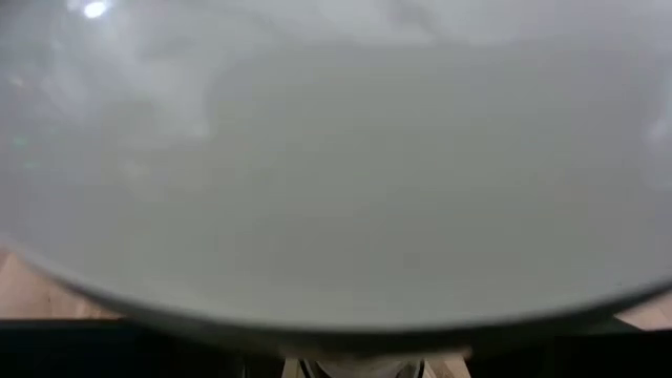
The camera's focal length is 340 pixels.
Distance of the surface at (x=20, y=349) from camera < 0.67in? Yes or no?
No.

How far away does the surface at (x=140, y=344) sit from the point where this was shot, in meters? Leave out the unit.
0.034

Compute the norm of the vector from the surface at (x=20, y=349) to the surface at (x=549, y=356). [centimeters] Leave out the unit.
7.4

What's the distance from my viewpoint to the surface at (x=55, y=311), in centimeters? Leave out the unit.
18.4

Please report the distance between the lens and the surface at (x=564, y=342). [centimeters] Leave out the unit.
5.6

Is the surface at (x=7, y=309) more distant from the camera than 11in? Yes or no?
No.

